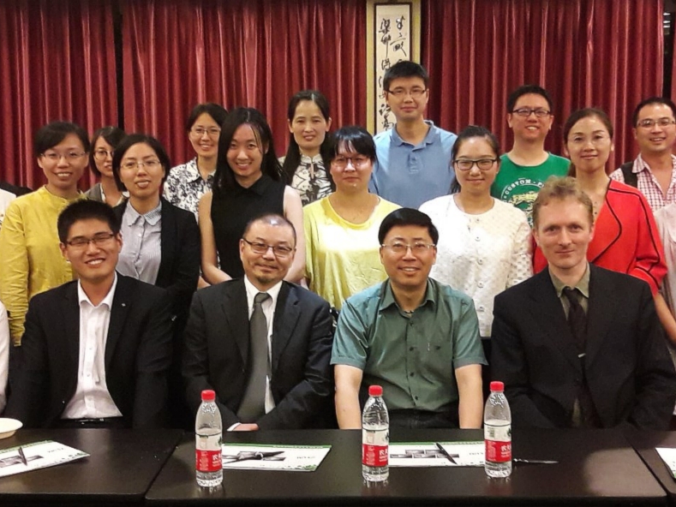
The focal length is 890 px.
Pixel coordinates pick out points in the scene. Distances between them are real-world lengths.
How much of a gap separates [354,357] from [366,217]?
671 millimetres

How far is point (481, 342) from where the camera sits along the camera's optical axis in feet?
8.57

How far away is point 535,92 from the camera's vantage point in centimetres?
331

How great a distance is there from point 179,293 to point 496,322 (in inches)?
41.3

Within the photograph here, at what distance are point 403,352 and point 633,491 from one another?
91 cm

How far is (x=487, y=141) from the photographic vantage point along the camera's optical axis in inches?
111

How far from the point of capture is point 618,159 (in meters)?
5.50

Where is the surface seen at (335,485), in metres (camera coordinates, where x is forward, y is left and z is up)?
(1.69, 0.00, -0.44)

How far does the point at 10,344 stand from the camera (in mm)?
2704

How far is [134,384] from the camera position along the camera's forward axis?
2.57m

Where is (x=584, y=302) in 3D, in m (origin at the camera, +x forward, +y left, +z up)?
(2.42, -0.67, -0.13)

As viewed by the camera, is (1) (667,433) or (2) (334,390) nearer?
(1) (667,433)

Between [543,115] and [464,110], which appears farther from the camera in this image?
[464,110]

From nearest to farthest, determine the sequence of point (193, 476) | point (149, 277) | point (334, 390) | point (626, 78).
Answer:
point (193, 476)
point (334, 390)
point (149, 277)
point (626, 78)

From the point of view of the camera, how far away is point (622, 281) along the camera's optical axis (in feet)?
7.93

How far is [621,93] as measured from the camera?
5.39 metres

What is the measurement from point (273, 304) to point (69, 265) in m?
0.76

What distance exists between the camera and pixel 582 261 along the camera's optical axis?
2429mm

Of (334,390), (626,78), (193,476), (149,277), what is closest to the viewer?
(193,476)

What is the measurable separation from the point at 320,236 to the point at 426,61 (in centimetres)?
275

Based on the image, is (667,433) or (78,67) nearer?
(667,433)

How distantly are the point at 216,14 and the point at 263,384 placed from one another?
3.46m

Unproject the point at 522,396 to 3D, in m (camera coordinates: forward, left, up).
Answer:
(2.37, -0.49, -0.38)
